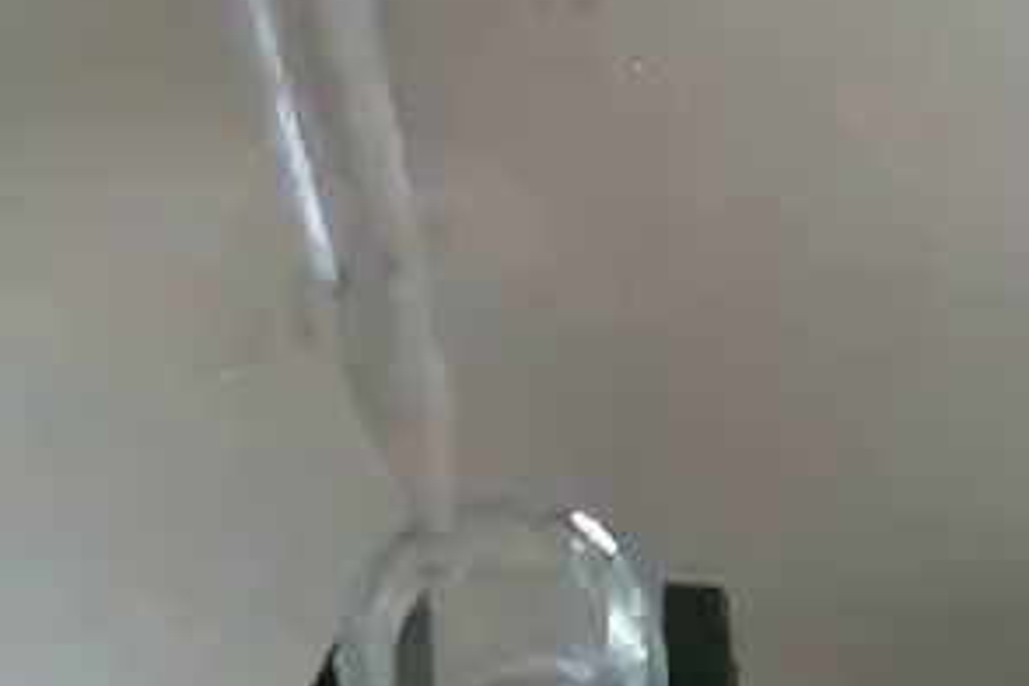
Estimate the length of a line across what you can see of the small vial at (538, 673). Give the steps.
Actual size: about 3.0 cm
Endpoints: (341, 673), (663, 673)
Apparent size = 663 - 341 = 322 px
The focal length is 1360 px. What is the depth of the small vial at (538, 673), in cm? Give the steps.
Depth = focal length * actual size / apparent size = 1360 * 3.0 / 322 = 12.7 cm
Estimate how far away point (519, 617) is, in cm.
13.7
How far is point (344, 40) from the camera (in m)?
0.361
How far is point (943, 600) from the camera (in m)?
0.316
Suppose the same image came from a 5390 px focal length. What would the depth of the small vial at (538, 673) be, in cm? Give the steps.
Depth = focal length * actual size / apparent size = 5390 * 3.0 / 322 = 50.2 cm
